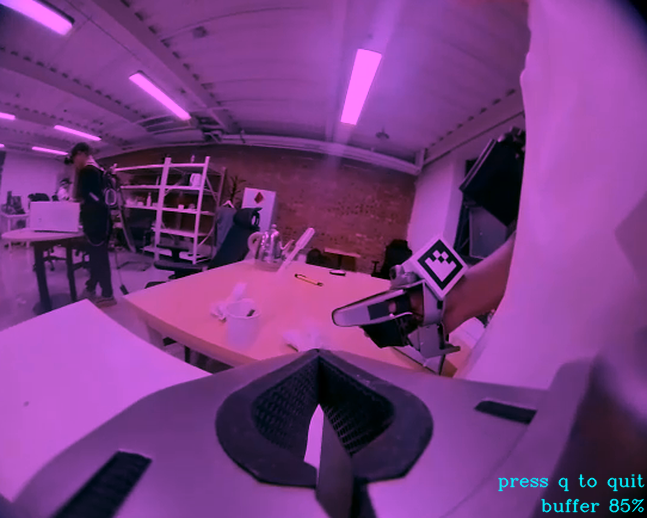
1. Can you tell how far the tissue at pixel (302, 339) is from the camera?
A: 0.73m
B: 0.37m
B
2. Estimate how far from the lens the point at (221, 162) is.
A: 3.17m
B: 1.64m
A
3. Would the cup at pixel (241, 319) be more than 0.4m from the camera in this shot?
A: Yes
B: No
B
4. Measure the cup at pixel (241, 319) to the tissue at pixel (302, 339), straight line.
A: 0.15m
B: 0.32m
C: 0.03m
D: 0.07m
A
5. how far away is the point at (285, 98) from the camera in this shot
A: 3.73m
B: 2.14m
B
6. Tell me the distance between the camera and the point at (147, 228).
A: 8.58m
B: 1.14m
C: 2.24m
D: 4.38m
C
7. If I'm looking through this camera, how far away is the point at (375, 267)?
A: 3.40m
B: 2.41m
A
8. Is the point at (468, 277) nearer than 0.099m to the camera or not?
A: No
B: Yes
A
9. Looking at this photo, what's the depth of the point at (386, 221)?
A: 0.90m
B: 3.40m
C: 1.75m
B
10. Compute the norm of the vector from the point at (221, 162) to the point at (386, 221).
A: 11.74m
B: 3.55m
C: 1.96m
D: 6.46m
B
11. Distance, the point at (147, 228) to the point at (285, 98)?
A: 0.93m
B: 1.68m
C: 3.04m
C
